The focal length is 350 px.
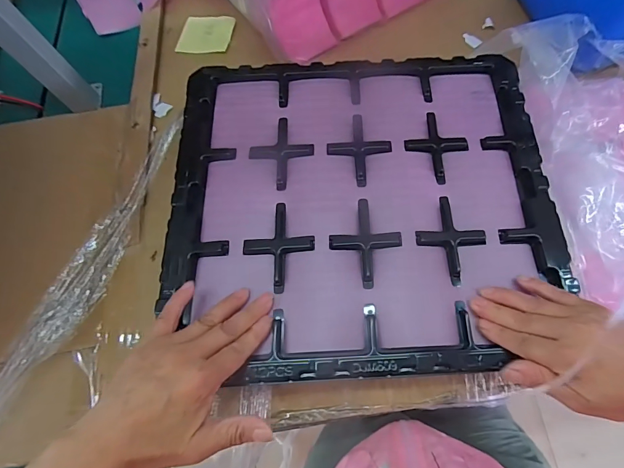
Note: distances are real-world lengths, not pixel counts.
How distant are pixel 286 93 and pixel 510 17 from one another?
376mm

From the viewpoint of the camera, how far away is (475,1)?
1.710ft

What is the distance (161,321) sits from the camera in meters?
0.289

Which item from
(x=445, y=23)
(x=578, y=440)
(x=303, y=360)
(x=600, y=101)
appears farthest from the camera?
(x=578, y=440)

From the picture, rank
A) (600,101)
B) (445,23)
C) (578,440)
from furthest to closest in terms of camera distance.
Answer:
(578,440) → (445,23) → (600,101)

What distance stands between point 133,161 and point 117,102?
15.7cm

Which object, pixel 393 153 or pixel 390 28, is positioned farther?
pixel 390 28

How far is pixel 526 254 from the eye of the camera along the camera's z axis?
1.032ft

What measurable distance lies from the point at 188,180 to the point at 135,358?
0.174 m

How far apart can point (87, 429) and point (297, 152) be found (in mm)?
276

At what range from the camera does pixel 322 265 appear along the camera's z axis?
0.328m

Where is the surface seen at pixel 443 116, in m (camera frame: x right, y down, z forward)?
(0.146, -0.130, 0.378)

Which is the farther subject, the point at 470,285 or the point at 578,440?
the point at 578,440

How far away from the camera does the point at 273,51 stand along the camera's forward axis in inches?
19.00

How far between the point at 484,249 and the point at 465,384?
0.424 ft

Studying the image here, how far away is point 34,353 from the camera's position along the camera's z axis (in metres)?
0.364

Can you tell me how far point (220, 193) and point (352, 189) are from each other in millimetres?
133

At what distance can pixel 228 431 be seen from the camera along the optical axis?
25.6cm

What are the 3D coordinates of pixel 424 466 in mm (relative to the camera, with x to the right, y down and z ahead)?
(115, 236, 350)

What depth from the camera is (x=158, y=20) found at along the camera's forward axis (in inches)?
22.11

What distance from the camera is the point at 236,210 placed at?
0.360m

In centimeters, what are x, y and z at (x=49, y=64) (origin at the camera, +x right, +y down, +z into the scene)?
(-30.3, -19.7, 44.9)
